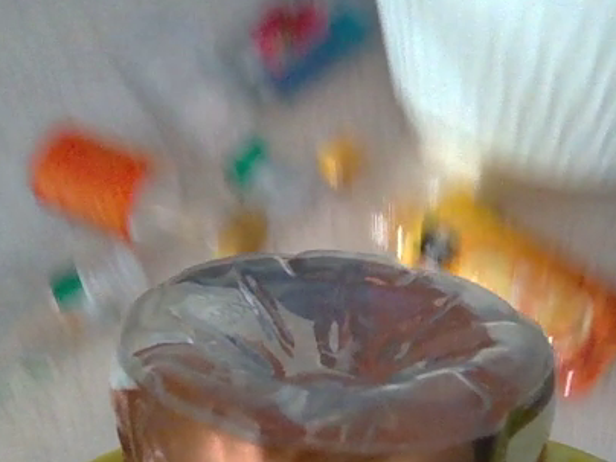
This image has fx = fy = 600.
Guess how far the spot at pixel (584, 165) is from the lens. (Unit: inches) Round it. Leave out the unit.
12
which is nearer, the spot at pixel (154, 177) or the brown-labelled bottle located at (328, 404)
brown-labelled bottle located at (328, 404)
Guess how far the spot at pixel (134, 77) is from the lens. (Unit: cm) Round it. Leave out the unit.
47
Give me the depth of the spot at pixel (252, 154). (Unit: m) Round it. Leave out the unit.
0.38
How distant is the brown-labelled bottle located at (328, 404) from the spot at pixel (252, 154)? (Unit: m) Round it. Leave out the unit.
0.33
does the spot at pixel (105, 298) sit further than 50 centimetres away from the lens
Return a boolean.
False
